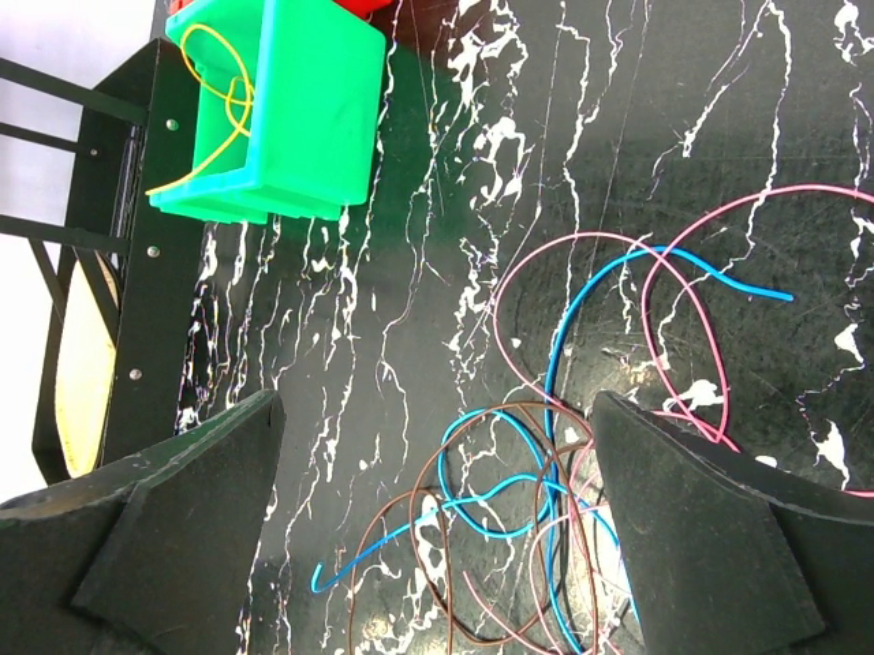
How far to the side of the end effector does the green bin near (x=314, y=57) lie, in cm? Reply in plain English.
The lateral offset of the green bin near (x=314, y=57) from the gripper fingertips is 6.4 centimeters left.
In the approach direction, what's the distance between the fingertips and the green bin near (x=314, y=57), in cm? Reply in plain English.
Along the gripper's pointing direction, the green bin near (x=314, y=57) lies ahead of the fingertips by 20.7 centimeters.
